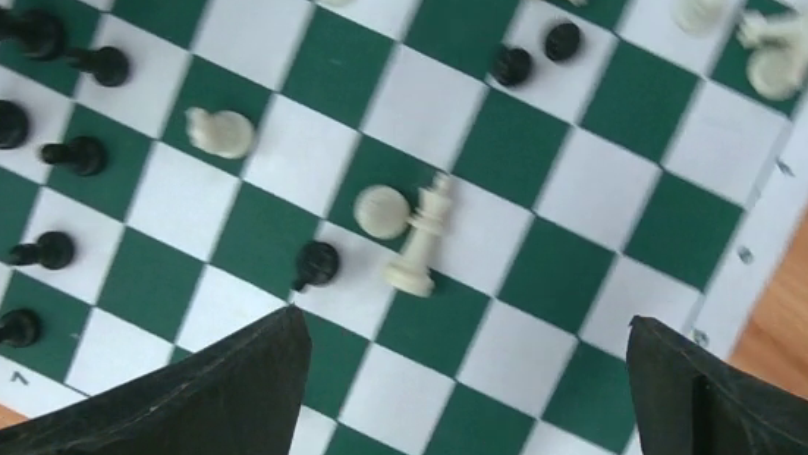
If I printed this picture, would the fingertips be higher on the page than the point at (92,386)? Yes.
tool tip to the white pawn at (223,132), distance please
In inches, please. Around 5.6 in, I'd say.
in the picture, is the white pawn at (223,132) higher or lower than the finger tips In the picture, the white pawn at (223,132) appears higher than the finger tips.
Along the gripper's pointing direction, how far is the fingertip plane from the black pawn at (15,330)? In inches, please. 2.1 in in the pointing direction.
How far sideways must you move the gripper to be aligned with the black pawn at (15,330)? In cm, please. Around 18.6 cm to the left.
